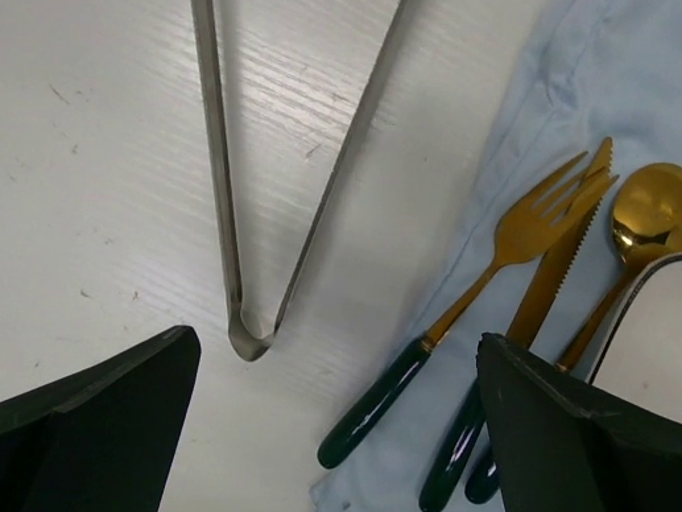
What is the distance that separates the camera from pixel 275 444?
0.861ft

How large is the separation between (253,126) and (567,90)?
0.132 meters

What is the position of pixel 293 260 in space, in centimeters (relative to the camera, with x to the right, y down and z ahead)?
(-2.2, 0.2, 24.3)

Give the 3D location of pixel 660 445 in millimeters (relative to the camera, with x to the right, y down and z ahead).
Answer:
(43, 25, 67)

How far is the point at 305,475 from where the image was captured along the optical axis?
265mm

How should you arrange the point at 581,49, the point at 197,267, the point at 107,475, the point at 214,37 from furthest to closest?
the point at 197,267
the point at 214,37
the point at 581,49
the point at 107,475

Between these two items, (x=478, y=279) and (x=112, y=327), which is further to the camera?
(x=112, y=327)

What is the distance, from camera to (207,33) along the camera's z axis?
0.225m

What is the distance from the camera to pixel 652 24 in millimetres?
202

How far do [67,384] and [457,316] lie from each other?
0.170 m

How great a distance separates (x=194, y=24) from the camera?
22.6 cm

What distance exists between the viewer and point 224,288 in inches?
9.77

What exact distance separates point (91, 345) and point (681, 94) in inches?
11.46

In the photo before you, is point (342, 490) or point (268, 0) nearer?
point (268, 0)

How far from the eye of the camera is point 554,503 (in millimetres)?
89

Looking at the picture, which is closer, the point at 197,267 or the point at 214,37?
the point at 214,37

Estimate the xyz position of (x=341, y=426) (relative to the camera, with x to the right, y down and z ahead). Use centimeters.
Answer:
(0.0, 8.4, 25.1)

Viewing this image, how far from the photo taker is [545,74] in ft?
0.681

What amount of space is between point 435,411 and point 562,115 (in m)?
0.144

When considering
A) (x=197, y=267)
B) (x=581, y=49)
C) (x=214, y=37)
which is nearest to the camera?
(x=581, y=49)

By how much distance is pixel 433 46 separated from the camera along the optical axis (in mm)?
219

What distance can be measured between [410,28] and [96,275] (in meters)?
0.183

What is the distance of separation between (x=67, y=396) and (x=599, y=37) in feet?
0.711
